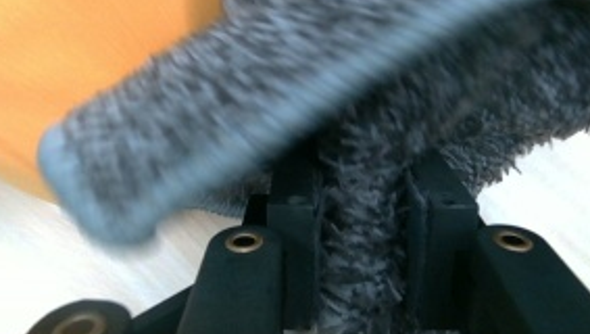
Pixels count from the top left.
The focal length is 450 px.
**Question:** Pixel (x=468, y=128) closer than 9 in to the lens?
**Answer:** Yes

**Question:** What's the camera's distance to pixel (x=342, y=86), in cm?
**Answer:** It's 7.4 cm away.

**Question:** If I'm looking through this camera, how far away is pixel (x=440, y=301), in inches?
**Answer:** Estimated at 3.1 in.

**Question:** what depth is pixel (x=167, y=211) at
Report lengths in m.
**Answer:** Pixel (x=167, y=211) sits about 0.077 m away.

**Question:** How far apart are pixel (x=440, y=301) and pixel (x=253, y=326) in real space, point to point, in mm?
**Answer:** Just about 39 mm.

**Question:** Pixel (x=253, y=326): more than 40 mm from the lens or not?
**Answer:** Yes

